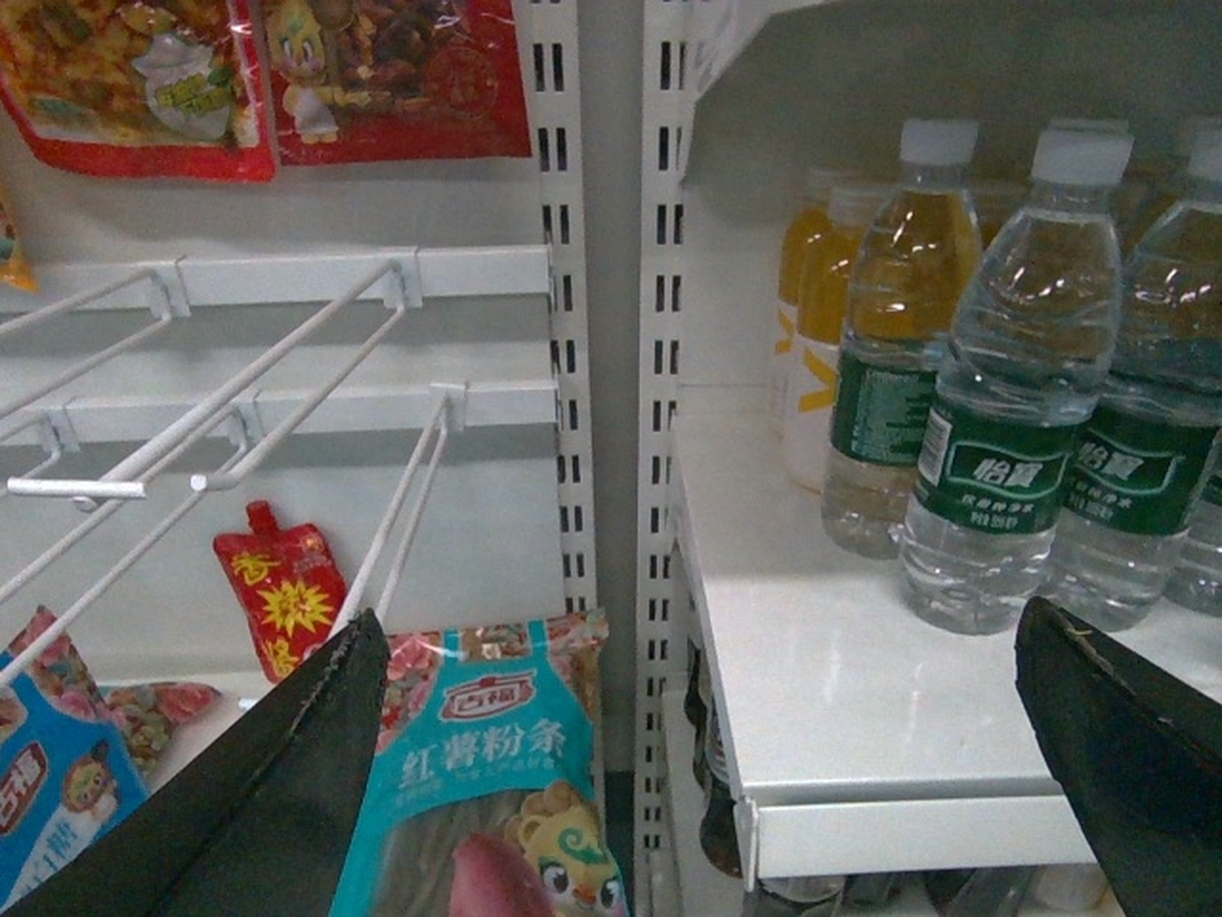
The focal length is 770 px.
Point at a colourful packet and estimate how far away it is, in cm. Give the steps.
Pixel: (375, 77)
Endpoints: (272, 83), (520, 73)
Span in the image = sqrt((520 - 272)^2 + (83 - 73)^2) = 248 px
Physical span: about 13.7 cm
Depth = focal length * physical span / span in the image = 770 * 13.7 / 248 = 42.5 cm
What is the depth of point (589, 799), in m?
0.520
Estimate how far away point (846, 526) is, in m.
0.433
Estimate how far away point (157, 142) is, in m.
0.436
